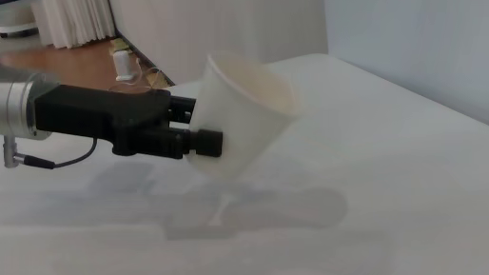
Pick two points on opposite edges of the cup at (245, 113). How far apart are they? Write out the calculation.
True span ≈ 9.4 cm
Edge pixels: (227, 179), (259, 64)
Span in the image = √((259 - 227)² + (179 - 64)²) = 119 px
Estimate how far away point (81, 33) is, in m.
3.172
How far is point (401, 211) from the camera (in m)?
0.481
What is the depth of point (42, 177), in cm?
59.6
